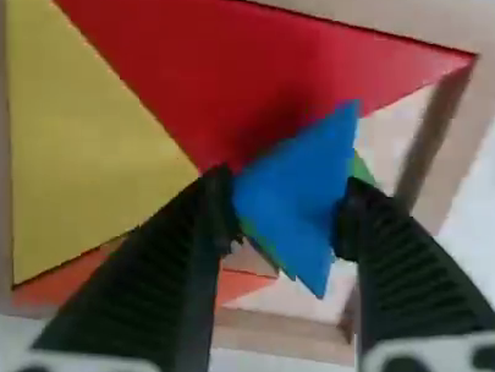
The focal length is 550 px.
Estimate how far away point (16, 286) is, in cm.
14.9
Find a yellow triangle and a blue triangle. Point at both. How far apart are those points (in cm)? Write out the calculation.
Yellow triangle: at (95, 164), depth ≈ 12.9 cm
Blue triangle: at (289, 192), depth ≈ 11.6 cm
Gap in the image plane ≈ 4.6 cm
Depth gap = 12.9 − 11.6 = 1.3 cm
Distance = √(gap in the image plane² + depth gap²) = √(4.6² + 1.3²) = 4.8 cm
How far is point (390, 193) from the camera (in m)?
0.142
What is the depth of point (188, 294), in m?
0.092
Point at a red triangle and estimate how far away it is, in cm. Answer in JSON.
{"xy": [235, 75], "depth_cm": 11.8}
